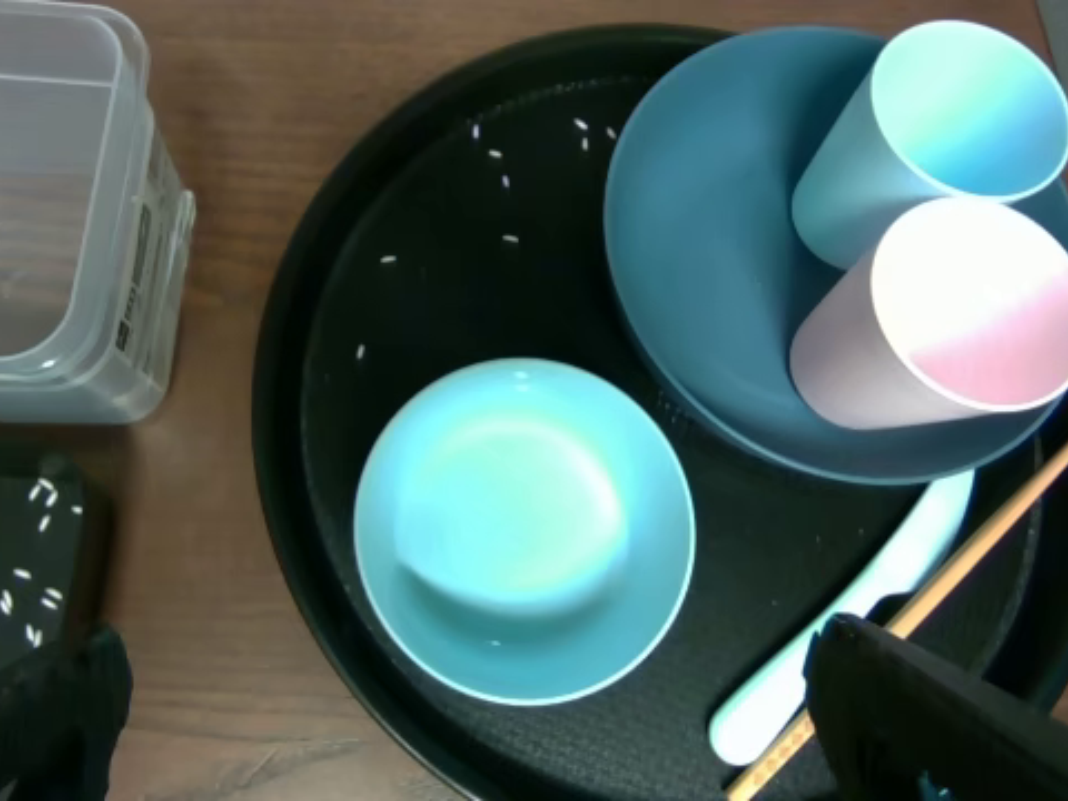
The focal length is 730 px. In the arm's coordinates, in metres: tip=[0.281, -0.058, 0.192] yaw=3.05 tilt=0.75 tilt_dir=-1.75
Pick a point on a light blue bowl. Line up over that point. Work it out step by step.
Light blue bowl: at (521, 492)
Going straight down, the gripper lands at: (427, 632)
Offset right in the picture ≈ 0.038 m
Offset up in the picture ≈ 0.055 m
Picture right, in the arm's axes = (cos(yaw), sin(yaw)) = (cos(3.05), sin(3.05)) = (-0.996, 0.091)
Picture up, in the arm's axes = (-sin(yaw), cos(yaw)) = (-0.091, -0.996)
Move = offset right × picture right + offset up × picture up = 0.038 × (-0.996, 0.091) + 0.055 × (-0.091, -0.996) = (-0.043, -0.051) m
New position = tip + move = (0.281, -0.058) + (-0.043, -0.051) = (0.238, -0.109) m
Distance to move = √((-0.043)² + (-0.051)²) = 0.067 m
Already lined up (within 0.02 m)? 0.067 ≥ 0.02, so no
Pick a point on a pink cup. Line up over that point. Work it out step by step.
Pink cup: at (946, 334)
Going straight down, the gripper lands at: (427, 632)
Offset right in the picture ≈ 0.186 m
Offset up in the picture ≈ 0.104 m
Picture right, in the arm's axes = (cos(yaw), sin(yaw)) = (cos(3.05), sin(3.05)) = (-0.996, 0.091)
Picture up, in the arm's axes = (-sin(yaw), cos(yaw)) = (-0.091, -0.996)
Move = offset right × picture right + offset up × picture up = 0.186 × (-0.996, 0.091) + 0.104 × (-0.091, -0.996) = (-0.195, -0.087) m
New position = tip + move = (0.281, -0.058) + (-0.195, -0.087) = (0.086, -0.145) m
Distance to move = √((-0.195)² + (-0.087)²) = 0.214 m
Already lined up (within 0.02 m)? 0.214 ≥ 0.02, so no
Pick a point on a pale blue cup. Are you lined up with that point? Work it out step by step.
Pale blue cup: at (951, 130)
Going straight down, the gripper lands at: (427, 632)
Offset right in the picture ≈ 0.208 m
Offset up in the picture ≈ 0.196 m
Picture right, in the arm's axes = (cos(yaw), sin(yaw)) = (cos(3.05), sin(3.05)) = (-0.996, 0.091)
Picture up, in the arm's axes = (-sin(yaw), cos(yaw)) = (-0.091, -0.996)
Move = offset right × picture right + offset up × picture up = 0.208 × (-0.996, 0.091) + 0.196 × (-0.091, -0.996) = (-0.225, -0.176) m
New position = tip + move = (0.281, -0.058) + (-0.225, -0.176) = (0.056, -0.234) m
Distance to move = √((-0.225)² + (-0.176)²) = 0.286 m
Lined up (within 0.02 m)? 0.286 ≥ 0.02, so no
